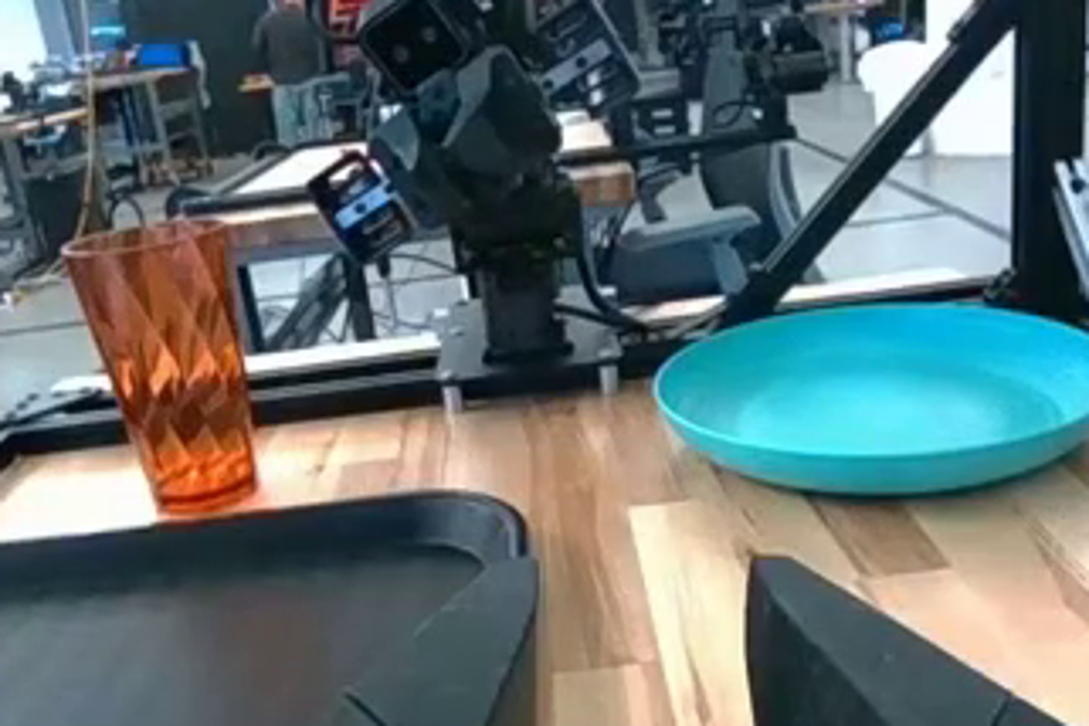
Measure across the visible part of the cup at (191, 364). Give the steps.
True span ≈ 7.3 cm
Edges: (112, 379), (242, 356)
Apparent span = √((242 - 112)² + (379 - 356)²) = 132 px
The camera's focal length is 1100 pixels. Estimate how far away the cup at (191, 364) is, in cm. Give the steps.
Distance from the camera = focal length × true span / apparent span = 1100 × 7.3 / 132 = 60.8 cm
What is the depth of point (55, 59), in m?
5.068
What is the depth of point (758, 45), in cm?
171.8
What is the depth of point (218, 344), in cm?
63.1
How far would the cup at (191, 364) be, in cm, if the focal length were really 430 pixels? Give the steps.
Distance from the camera = focal length × true span / apparent span = 430 × 7.3 / 132 = 23.8 cm
